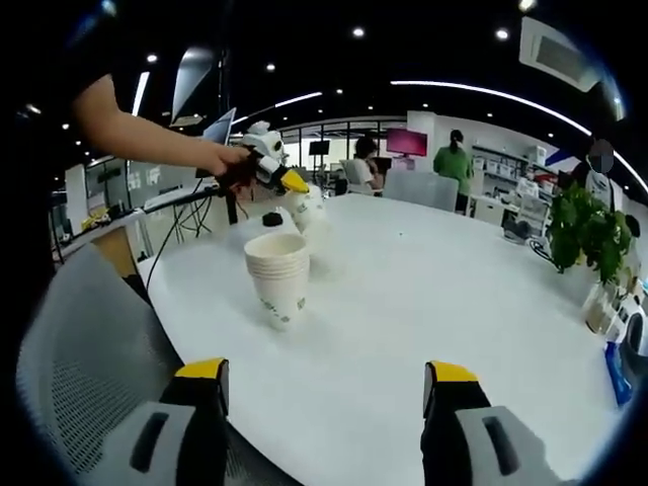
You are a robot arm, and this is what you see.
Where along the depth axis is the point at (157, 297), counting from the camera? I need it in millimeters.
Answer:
Approximately 307 mm.
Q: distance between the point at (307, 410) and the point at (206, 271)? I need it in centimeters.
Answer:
The distance is about 35.1 cm.
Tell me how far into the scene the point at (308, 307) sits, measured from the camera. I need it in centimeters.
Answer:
I'd say 30.9 cm.
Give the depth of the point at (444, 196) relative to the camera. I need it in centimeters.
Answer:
I'd estimate 98.4 cm.
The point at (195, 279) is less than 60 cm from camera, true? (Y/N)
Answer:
Y
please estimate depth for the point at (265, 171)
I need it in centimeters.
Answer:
Somewhere near 33.7 cm.
